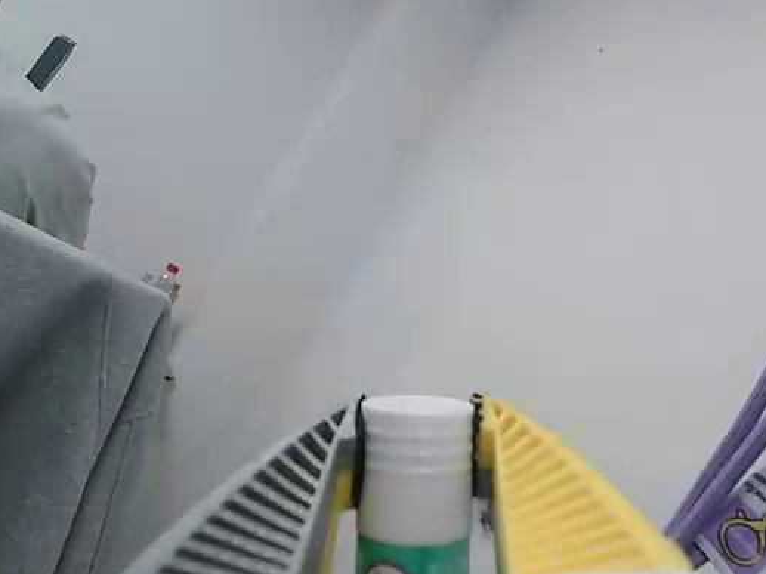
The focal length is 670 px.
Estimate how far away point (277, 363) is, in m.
1.734
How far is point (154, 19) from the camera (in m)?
1.805
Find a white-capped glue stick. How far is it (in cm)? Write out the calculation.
Position in the image: (416, 508)
Endpoints: (363, 491), (471, 494)
Span in the image = √((471 − 363)² + (494 − 491)²) = 108 px
Physical span ≈ 2.2 cm
Distance = focal length × physical span / span in the image = 670 × 2.2 / 108 = 13.6 cm
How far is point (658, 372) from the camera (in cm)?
92.0
